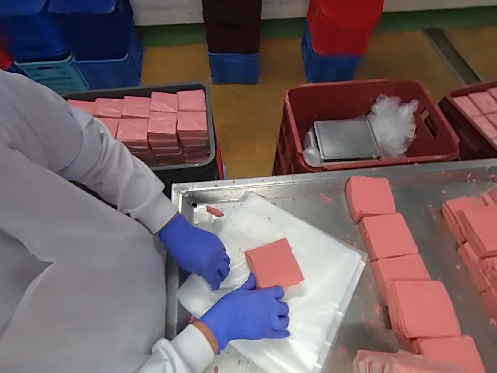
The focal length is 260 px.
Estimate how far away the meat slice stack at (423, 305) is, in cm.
45.9
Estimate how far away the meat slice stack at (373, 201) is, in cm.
60.5
